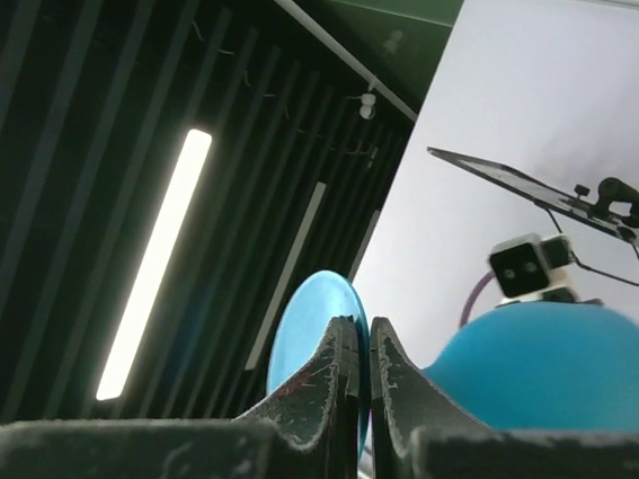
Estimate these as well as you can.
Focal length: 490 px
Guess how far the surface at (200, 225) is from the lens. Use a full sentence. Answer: The surface at (200, 225) lies at roughly 214 cm from the camera.
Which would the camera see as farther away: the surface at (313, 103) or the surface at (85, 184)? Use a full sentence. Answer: Between the surface at (313, 103) and the surface at (85, 184), the more distant from the lens is the surface at (313, 103).
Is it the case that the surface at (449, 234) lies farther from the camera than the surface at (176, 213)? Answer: no
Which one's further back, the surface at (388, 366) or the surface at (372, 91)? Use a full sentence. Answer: When the surface at (388, 366) and the surface at (372, 91) are compared by camera distance, the farther is the surface at (372, 91).
